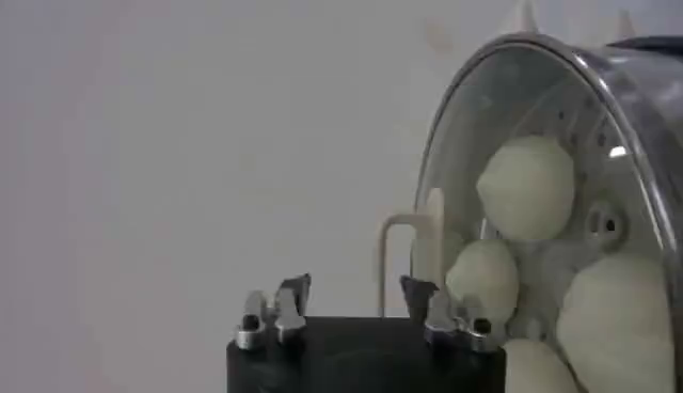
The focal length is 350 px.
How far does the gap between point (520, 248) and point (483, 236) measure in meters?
0.04

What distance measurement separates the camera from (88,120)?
1.783 ft

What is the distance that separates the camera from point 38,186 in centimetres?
54.8

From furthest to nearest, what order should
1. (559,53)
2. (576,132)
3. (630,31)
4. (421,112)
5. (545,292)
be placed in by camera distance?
(421,112)
(630,31)
(545,292)
(576,132)
(559,53)

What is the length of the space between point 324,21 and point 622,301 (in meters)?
0.50

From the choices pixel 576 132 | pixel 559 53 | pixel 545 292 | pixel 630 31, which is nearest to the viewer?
pixel 559 53

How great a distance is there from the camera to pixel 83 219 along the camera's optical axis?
1.787 ft

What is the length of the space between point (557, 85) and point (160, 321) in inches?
22.79

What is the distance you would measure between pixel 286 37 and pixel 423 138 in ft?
0.83

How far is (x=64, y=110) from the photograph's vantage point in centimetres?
54.6

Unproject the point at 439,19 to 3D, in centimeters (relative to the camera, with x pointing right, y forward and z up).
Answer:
(14.7, 53.2, 27.5)

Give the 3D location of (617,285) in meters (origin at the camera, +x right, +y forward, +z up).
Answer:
(0.158, 0.200, -0.048)

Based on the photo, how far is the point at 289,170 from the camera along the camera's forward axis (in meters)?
0.52

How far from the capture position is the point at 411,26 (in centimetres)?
53.0

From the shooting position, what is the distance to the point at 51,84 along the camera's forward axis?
542mm

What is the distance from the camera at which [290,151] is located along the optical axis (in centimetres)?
52.0

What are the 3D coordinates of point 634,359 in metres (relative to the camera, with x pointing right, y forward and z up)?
(0.155, 0.186, -0.084)

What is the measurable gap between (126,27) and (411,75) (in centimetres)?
43.8

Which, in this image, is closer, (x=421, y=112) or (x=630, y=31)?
(x=630, y=31)

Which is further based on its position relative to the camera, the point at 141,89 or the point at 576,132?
the point at 141,89

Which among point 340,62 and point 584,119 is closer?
point 584,119

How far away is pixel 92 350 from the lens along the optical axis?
53.3 cm

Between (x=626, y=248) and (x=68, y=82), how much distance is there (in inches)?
28.13
